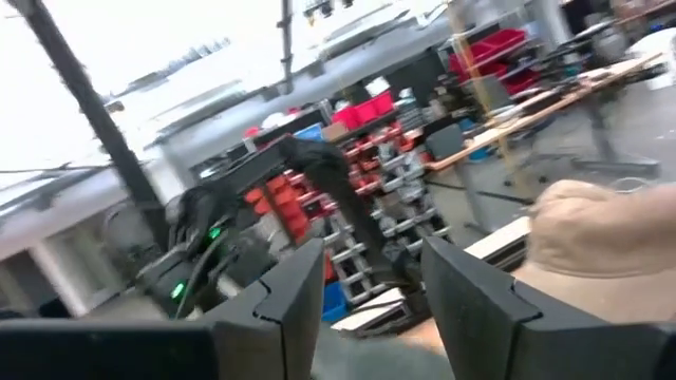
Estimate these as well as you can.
In the camera's view, would moving the gripper a little to the right bring it sideways nearer to the hat @ (599, 264)? Format: JSON

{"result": "yes"}

To centre the tan brim @ (625, 300) in the frame, would a left or right pan of the camera help? Format: JSON

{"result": "right"}

Where would the tan brim @ (625, 300) land, bottom or top, once the image is given a quarter-turn counterclockwise? Format: JSON

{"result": "top"}

